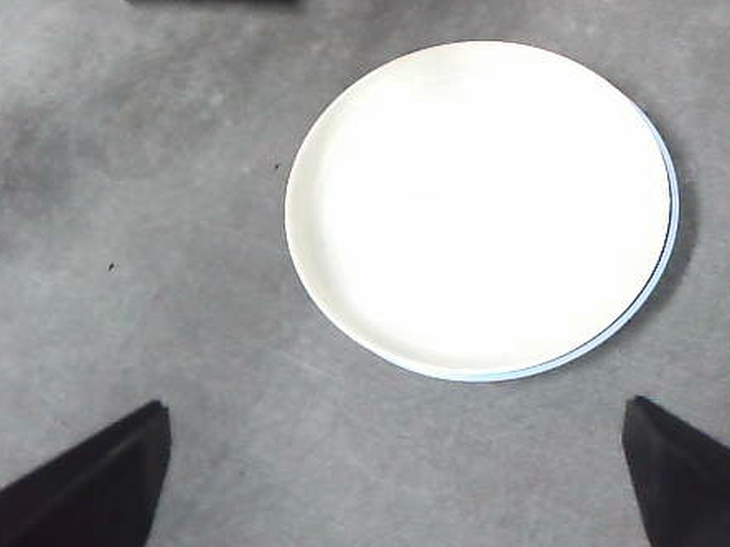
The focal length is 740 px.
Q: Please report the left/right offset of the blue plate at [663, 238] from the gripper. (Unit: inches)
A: right: 5.2
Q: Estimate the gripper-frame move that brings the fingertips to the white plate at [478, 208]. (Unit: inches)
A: right: 1.8 / down: 2.4 / forward: 11.7
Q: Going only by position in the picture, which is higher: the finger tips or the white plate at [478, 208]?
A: The white plate at [478, 208]
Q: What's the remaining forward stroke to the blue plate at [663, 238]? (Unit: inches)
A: 9.6
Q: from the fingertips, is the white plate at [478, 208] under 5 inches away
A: No
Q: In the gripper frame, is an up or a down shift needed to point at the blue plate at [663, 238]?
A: down
